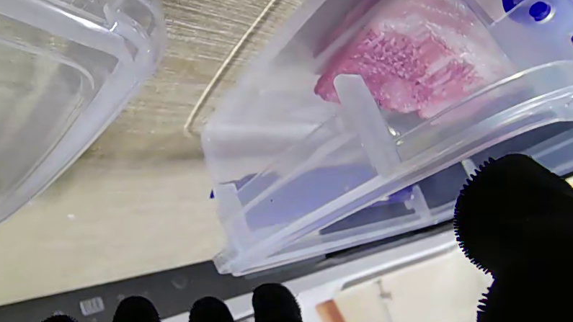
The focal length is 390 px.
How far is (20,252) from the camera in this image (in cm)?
24.4

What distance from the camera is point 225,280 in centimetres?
57.6

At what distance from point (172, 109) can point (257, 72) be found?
1.48 inches

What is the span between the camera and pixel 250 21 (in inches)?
5.19

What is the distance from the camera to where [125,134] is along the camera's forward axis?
6.42 inches

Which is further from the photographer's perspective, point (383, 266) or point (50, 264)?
point (383, 266)

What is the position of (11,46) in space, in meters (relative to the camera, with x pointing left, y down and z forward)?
(0.074, -0.031, 0.100)

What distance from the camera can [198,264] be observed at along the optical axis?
0.559 m

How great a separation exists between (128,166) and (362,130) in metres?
0.129

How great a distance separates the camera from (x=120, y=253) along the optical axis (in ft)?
1.126

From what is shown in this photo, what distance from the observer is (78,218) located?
228 mm

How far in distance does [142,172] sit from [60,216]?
0.063m

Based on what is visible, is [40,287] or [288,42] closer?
[288,42]

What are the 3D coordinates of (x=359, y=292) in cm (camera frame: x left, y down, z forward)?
(-13.6, 25.0, 75.4)

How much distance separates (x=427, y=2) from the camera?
12.2 cm

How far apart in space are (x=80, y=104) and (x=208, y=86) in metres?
0.048

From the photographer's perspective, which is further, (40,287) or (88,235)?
(40,287)
